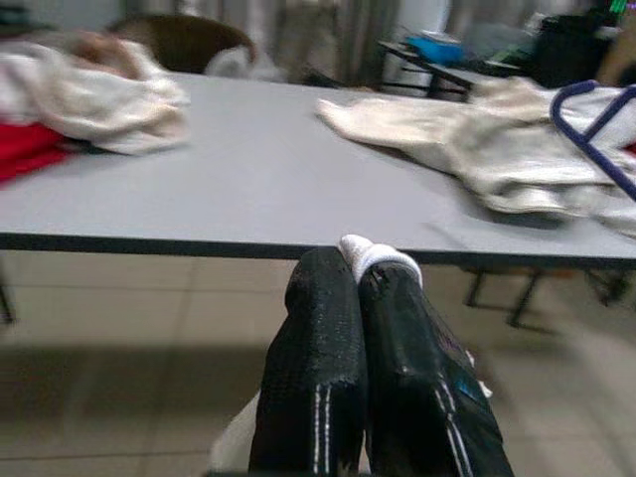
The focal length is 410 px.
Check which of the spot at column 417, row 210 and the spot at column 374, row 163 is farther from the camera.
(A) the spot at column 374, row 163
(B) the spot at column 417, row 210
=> A
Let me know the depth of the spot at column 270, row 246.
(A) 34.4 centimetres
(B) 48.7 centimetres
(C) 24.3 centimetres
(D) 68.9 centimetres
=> A
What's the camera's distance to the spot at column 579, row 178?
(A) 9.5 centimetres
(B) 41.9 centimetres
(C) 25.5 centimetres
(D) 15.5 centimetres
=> B
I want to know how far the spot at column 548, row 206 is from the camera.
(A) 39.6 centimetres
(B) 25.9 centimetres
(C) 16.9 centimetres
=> A
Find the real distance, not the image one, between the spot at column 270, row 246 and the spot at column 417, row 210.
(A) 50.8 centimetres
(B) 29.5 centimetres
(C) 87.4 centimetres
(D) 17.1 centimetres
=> D
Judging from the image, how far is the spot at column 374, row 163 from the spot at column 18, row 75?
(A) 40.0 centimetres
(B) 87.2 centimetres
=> A
